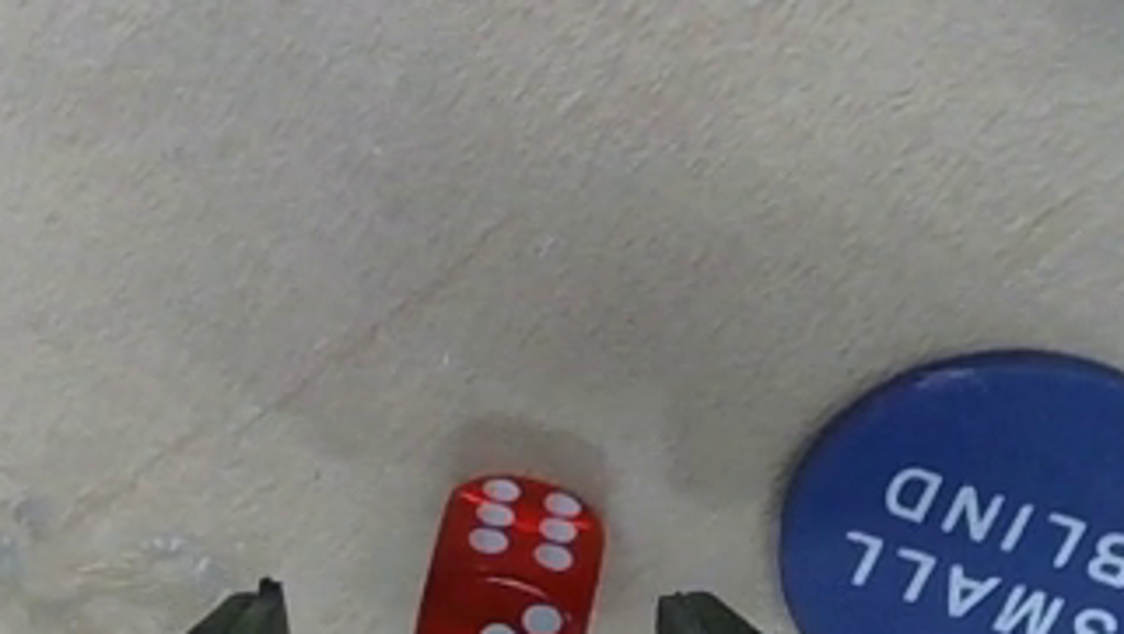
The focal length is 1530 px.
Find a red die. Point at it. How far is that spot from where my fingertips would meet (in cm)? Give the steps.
Where the fingertips would meet: at (471, 605), depth ≈ 14.6 cm
Red die: at (516, 562), depth ≈ 15.9 cm
Forward = object depth - fingertip depth = 15.9 - 14.6 = 1.3 cm
Right of the fingertips ≈ 0.4 cm
Down from the fingertips ≈ -0.1 cm
Total distance = sqrt(forward^2 + right^2 + down^2) = sqrt(1.3^2 + 0.4^2 + (-0.1)^2) = 1.4 cm
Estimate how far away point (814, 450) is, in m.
0.16
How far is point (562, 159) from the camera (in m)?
0.15
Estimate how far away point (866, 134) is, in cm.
14.9
